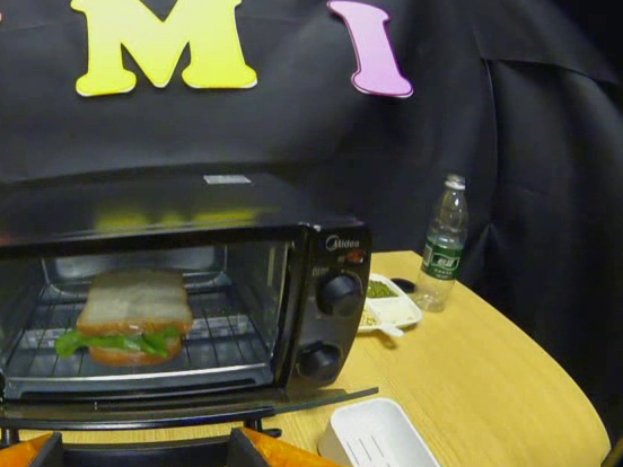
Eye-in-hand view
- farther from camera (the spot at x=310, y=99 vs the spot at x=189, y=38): The spot at x=310, y=99
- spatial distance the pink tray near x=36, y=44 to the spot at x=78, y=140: Not in view
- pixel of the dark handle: x=143, y=459
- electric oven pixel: x=155, y=311
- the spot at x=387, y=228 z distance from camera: 0.843 m
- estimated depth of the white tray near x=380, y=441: 0.267 m
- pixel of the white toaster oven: No white toaster oven in view
